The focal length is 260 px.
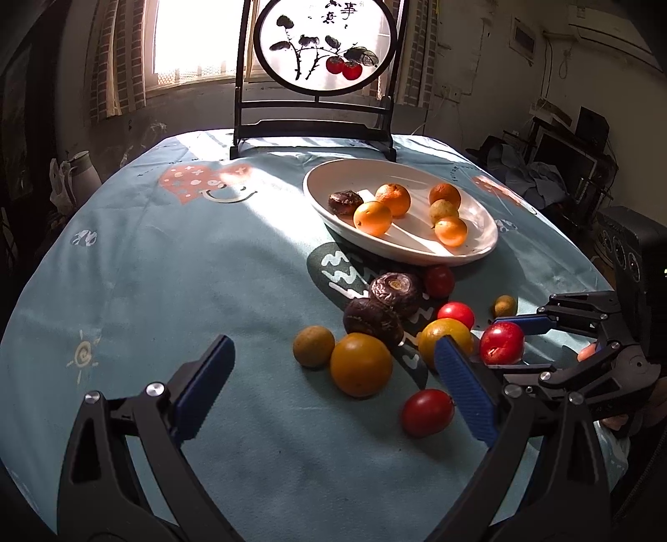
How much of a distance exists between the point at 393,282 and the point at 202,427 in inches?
6.95

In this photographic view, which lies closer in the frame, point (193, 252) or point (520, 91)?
point (193, 252)

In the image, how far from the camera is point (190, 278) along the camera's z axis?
0.202 metres

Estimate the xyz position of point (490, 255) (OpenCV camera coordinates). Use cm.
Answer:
(20.1, -1.1, 28.4)

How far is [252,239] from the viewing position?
253 millimetres

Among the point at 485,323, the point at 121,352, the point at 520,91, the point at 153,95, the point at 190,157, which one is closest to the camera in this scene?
the point at 121,352

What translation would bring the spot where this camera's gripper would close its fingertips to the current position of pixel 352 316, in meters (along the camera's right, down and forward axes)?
(0.012, -0.002, 0.032)

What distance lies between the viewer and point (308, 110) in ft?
3.262

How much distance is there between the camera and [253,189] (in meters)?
0.341

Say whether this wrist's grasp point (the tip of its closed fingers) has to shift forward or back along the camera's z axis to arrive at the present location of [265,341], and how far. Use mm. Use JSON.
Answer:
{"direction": "forward", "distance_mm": 40}

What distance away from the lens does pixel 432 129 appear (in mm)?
1140

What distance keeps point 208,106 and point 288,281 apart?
108.5 centimetres

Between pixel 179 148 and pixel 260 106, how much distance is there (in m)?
0.217

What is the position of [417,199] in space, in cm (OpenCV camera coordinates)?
(12.8, -10.0, 36.9)

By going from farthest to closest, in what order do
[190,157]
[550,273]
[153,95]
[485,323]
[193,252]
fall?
[153,95]
[190,157]
[550,273]
[193,252]
[485,323]

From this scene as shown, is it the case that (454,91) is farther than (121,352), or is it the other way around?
(454,91)

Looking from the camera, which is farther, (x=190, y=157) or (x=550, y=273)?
(x=190, y=157)

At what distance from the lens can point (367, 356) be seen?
138mm

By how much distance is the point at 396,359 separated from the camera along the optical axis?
171 mm

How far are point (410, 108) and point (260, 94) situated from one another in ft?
2.341

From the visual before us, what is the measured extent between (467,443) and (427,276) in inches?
5.77

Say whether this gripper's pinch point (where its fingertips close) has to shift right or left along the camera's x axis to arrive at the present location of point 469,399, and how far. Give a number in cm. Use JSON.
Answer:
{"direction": "right", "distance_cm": 5.0}

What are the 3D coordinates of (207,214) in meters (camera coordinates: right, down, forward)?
(-0.151, -0.061, 0.278)

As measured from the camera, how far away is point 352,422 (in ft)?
0.437

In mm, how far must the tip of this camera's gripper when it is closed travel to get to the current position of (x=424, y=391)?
69

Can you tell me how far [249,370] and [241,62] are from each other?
545mm

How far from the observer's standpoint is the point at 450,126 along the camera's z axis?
115.2 cm
